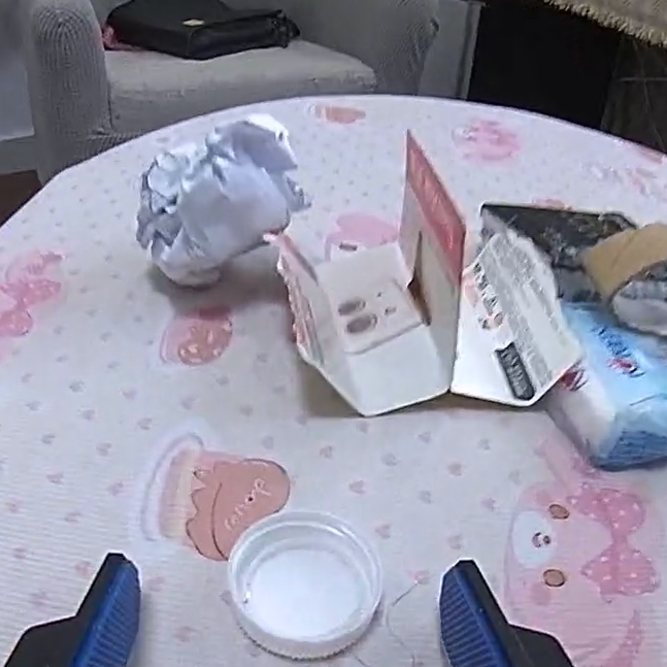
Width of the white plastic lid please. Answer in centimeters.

~3.2 cm.

